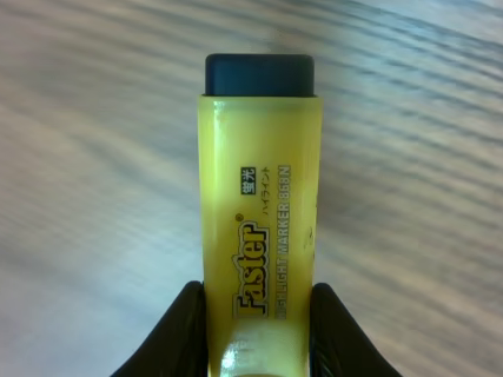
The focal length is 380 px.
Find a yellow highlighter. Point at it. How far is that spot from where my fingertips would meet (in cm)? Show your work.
Where the fingertips would meet: at (263, 303), depth ~ 9.5 cm
Yellow highlighter: at (260, 105), depth ~ 7.4 cm
Ahead = object depth - fingertip depth = 7.4 - 9.5 = -2.1 cm
Right of the fingertips ~ 0.0 cm
Down from the fingertips ~ -4.6 cm
Distance = sqrt(ahead**2 + right**2 + down**2) = sqrt((-2.1)**2 + 0.0**2 + (-4.6)**2) = 5.1 cm
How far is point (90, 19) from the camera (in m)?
0.143
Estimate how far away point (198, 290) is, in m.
0.085
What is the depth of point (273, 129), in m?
0.074
